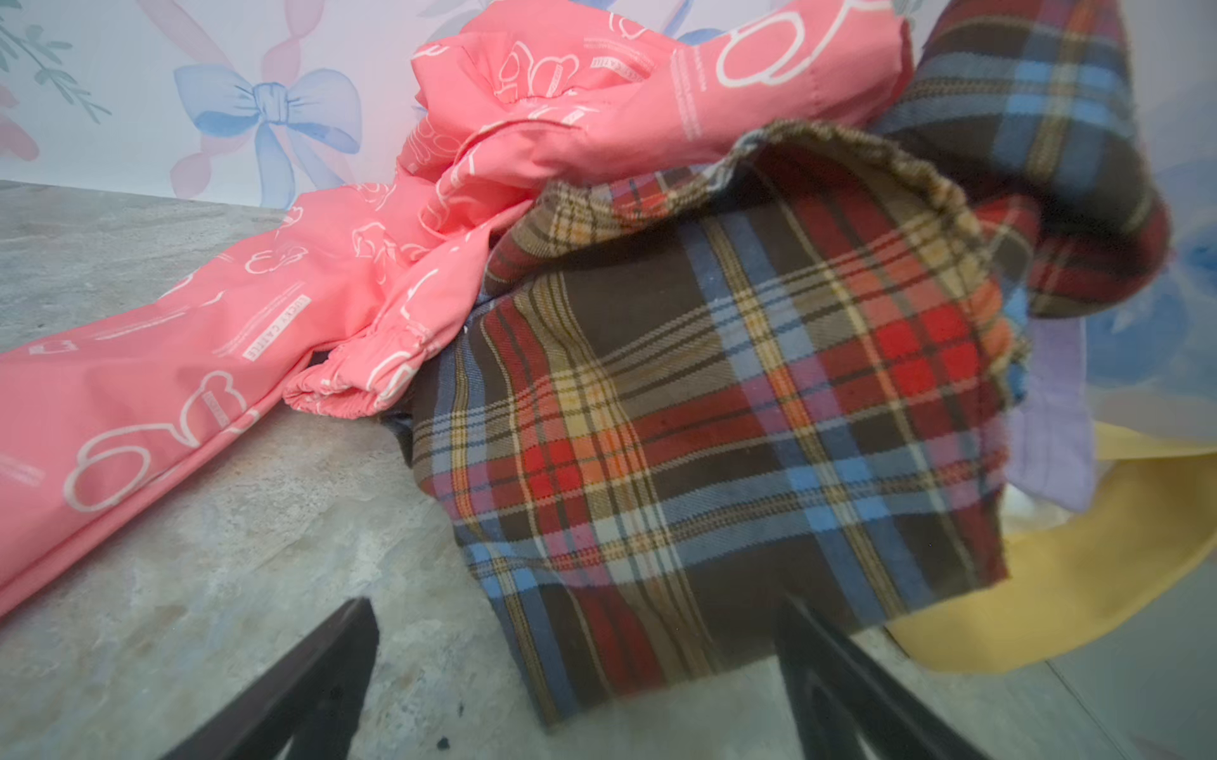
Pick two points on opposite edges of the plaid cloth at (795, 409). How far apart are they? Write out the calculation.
Physical size ~ 12.5 cm
Edge pixels: (719, 162), (862, 626)
Apparent size = sqrt((862 - 719)**2 + (626 - 162)**2) = 486 px
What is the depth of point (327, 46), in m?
0.35
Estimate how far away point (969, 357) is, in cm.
9.4
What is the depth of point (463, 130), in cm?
25.8
